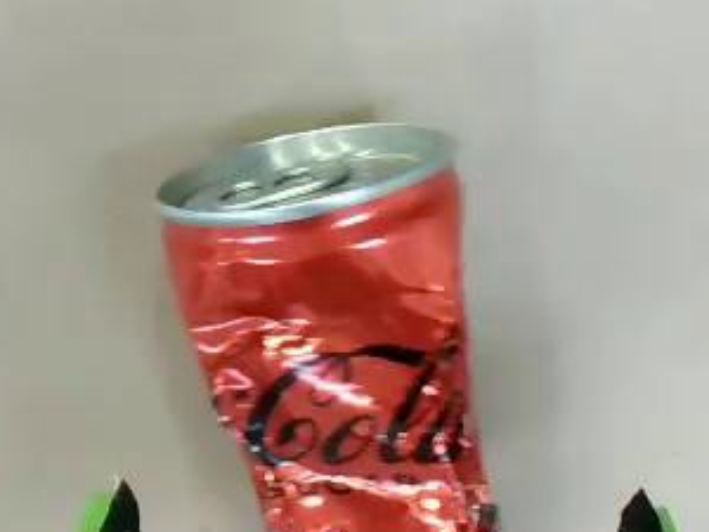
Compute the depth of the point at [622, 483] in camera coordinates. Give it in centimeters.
Its depth is about 20.7 centimeters.
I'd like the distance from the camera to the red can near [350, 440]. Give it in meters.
Roughly 0.141 meters from the viewpoint.
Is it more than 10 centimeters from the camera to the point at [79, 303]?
yes
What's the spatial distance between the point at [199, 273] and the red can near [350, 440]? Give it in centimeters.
Roughly 3.8 centimeters.
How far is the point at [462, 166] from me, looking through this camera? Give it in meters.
The depth is 0.176 meters.
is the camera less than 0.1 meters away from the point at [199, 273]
no
